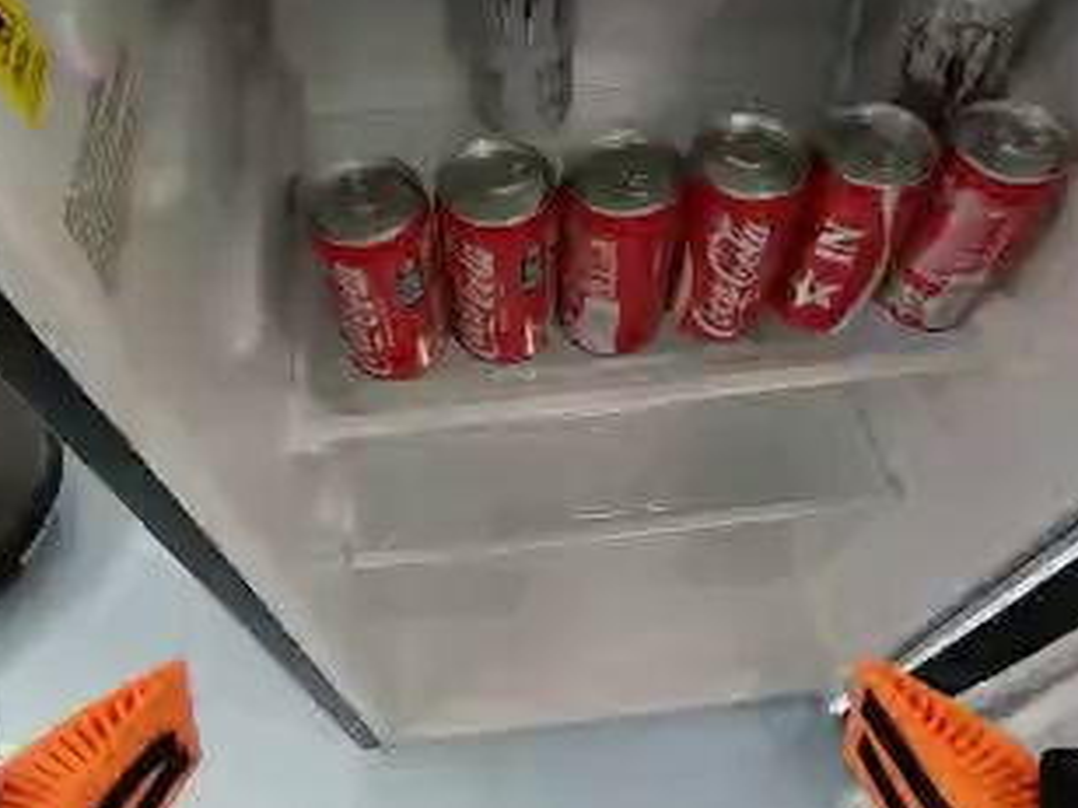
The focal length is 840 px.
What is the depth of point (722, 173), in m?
0.371
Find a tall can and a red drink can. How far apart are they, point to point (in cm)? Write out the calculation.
Tall can: at (491, 187), depth ≈ 37.3 cm
Red drink can: at (624, 187), depth ≈ 37.0 cm
Offset in the image plane ≈ 5.9 cm
Depth offset = 37.3 − 37.0 = 0.3 cm
Straight-line distance = √(offset in the image plane² + depth offset²) = √(5.9² + 0.3²) = 5.9 cm
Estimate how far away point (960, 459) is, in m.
0.522
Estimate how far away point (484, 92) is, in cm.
51.8
